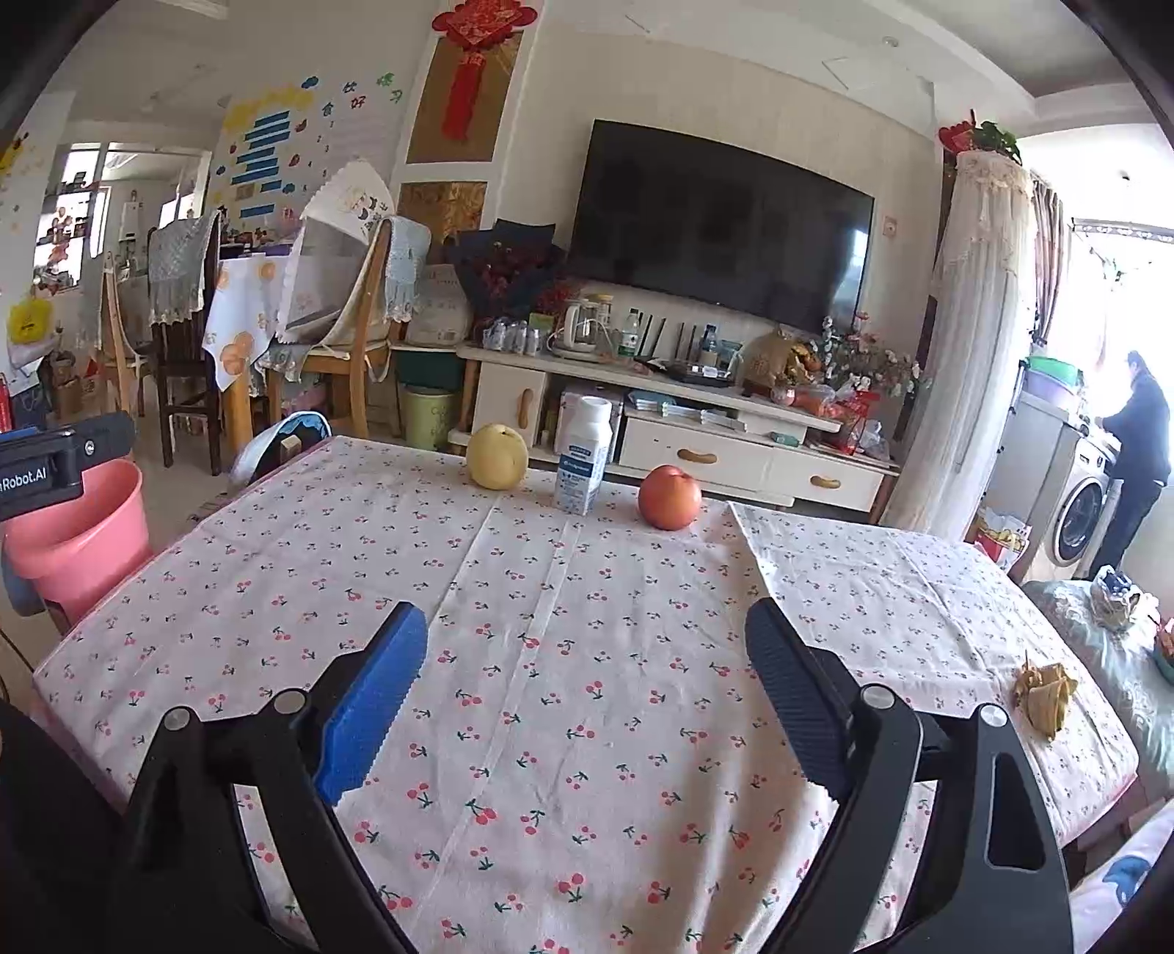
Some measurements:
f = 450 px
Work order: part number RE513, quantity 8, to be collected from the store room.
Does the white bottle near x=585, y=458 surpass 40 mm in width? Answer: yes
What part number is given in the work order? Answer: RE513
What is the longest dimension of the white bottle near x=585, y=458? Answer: 142 mm
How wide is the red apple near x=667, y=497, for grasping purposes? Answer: 77 mm
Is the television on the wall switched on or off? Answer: The television appears to be off, with a dark screen.
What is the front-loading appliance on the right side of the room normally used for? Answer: Washing clothes
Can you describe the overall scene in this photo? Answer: A robot gripper with blue pads reaches over a table covered with a cherry-print cloth, where two round fruits and a white bottle stand near the far edge. Behind it is a bright living room with a wall-mounted screen above a long white cabinet, and chairs and a dining table to the left. A person in dark clothing stands by a window on the right.
